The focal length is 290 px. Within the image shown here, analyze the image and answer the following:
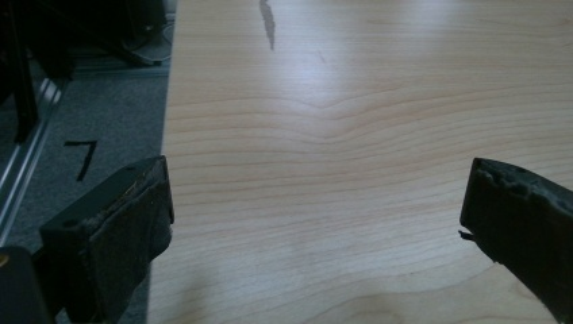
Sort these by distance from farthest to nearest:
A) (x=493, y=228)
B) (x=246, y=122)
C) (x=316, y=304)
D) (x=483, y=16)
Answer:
(x=483, y=16), (x=246, y=122), (x=316, y=304), (x=493, y=228)

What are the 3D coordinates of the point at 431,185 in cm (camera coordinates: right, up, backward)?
(7.4, -1.2, -15.0)

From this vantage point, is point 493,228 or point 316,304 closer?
point 493,228

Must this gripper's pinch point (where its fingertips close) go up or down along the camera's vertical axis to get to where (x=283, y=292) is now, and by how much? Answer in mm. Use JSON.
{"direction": "down", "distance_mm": 43}

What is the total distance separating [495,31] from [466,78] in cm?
9.8

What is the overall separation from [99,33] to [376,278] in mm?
1366

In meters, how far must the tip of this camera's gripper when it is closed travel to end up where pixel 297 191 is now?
0.03

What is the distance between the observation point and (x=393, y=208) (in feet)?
0.46

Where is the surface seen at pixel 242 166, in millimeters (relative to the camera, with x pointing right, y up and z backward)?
(-22, -2, -147)

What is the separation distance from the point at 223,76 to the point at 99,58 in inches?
52.99

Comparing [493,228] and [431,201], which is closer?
[493,228]

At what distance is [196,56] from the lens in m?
0.20

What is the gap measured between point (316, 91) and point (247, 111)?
48 millimetres

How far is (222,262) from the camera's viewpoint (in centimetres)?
11.7

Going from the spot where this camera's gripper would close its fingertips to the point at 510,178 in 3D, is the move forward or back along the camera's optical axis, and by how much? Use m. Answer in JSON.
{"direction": "back", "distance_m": 0.041}

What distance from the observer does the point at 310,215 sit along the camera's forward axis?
0.13m

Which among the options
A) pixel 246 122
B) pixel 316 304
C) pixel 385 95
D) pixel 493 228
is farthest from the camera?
pixel 385 95

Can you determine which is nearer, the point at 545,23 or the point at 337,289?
the point at 337,289

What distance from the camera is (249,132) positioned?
0.16 m

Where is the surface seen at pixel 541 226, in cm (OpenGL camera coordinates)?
(5.7, -1.4, -6.6)

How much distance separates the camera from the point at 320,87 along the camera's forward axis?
0.19m

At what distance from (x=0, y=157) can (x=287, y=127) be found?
1141 mm

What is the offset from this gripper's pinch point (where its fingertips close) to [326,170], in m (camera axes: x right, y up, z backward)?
(0.011, 0.003, -0.036)

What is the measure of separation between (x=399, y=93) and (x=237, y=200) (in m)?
0.13

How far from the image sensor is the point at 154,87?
116.3 centimetres

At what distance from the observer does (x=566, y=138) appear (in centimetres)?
18.1

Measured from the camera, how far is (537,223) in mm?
67
